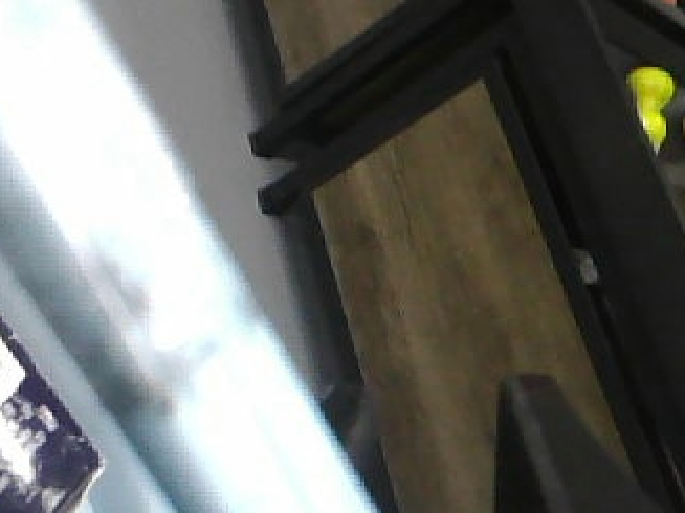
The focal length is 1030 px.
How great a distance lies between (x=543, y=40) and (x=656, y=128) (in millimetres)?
257

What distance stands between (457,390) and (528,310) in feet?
0.562

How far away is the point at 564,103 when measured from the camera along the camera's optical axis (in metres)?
1.363

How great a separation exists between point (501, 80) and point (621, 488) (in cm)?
146.6

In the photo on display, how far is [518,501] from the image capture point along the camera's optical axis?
0.097 metres

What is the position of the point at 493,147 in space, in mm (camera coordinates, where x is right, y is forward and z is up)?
(223, 1511, 162)

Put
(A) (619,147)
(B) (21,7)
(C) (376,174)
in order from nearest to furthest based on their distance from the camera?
(B) (21,7), (A) (619,147), (C) (376,174)

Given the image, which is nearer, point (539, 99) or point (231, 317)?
point (231, 317)

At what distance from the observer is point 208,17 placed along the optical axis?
205.3 centimetres

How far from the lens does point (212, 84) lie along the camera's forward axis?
1959 millimetres

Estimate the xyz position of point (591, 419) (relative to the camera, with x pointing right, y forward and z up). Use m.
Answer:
(0.299, 1.235, -0.196)

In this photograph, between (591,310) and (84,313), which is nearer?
(84,313)

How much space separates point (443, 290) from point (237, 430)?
1490 millimetres

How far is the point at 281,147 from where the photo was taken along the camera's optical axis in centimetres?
184.1

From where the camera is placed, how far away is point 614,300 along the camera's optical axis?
126.8 centimetres

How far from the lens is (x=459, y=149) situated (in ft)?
5.110

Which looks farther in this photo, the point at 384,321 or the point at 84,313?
the point at 384,321

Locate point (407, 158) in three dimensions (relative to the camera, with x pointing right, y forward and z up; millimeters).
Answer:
(102, 1629, 157)

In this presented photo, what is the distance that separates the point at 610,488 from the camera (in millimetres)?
88

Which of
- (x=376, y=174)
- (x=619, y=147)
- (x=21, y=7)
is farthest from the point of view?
(x=376, y=174)

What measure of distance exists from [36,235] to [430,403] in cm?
150.4

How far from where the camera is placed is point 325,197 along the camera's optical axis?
174.5 centimetres

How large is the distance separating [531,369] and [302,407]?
137.2 cm
